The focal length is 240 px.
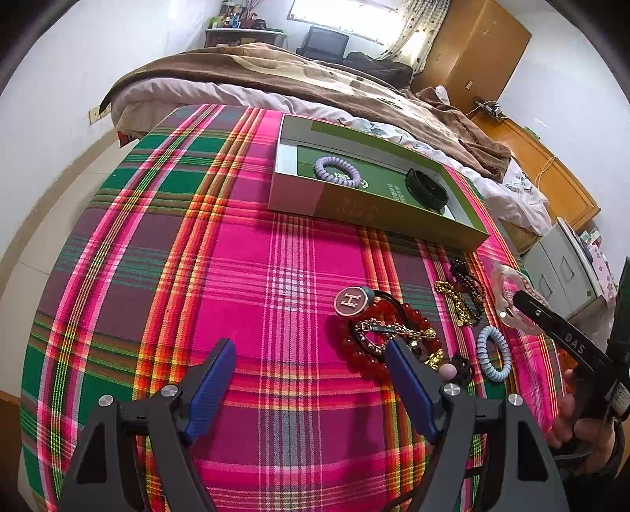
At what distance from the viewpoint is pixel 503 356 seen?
0.173 metres

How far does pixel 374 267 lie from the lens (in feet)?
0.613

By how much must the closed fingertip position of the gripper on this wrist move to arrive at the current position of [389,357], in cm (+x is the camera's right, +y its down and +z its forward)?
(3.7, 0.4, -2.4)

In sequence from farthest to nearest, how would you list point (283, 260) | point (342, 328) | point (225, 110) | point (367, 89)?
point (367, 89) → point (225, 110) → point (283, 260) → point (342, 328)

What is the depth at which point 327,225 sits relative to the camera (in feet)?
0.648

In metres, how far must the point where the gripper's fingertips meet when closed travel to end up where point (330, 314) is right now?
0.027

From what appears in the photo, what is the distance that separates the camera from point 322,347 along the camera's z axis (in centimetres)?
13.8

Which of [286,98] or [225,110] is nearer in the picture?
[225,110]

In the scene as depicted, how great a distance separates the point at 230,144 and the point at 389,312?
239mm

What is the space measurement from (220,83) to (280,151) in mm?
487

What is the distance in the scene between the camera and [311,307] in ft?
0.497

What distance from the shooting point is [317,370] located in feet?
0.426

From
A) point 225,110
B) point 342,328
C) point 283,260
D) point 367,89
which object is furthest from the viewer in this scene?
point 367,89

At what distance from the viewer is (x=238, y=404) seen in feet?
0.352

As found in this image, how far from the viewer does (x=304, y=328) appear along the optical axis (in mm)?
143

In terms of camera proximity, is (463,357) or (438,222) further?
(438,222)

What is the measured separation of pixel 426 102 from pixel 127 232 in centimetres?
213.7

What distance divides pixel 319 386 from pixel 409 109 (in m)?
1.381

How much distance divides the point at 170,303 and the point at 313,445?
0.113 metres

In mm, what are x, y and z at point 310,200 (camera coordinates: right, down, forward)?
(-1, -59, 183)

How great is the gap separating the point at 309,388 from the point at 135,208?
187 millimetres

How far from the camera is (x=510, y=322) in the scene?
7.32 inches

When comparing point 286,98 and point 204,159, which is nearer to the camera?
point 204,159

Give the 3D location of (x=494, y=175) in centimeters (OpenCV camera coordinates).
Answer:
(75.8, -41.6, 73.1)

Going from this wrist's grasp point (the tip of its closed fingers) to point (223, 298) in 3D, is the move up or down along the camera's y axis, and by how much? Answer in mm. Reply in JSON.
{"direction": "up", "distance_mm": 21}

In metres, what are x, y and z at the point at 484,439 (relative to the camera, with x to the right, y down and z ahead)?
(0.138, 0.131, 0.123)

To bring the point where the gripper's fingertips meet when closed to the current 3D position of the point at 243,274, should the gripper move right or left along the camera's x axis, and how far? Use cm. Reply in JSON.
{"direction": "left", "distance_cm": 4.4}
